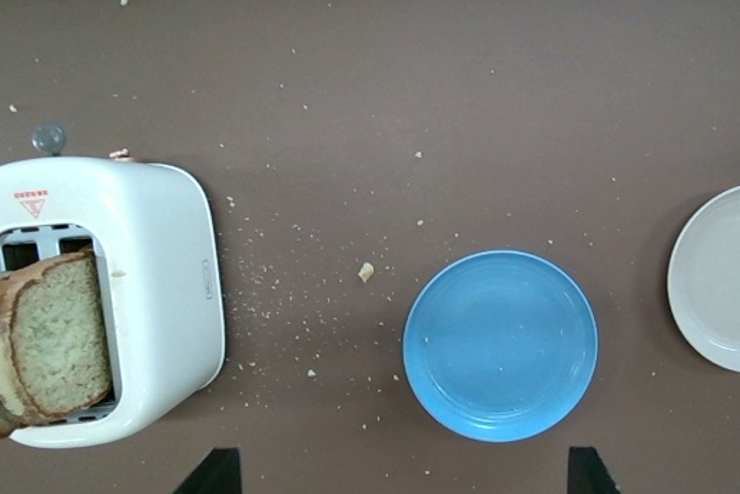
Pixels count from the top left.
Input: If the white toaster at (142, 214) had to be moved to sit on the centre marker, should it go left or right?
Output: right
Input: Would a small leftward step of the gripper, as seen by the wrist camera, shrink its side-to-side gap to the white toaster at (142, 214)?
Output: yes
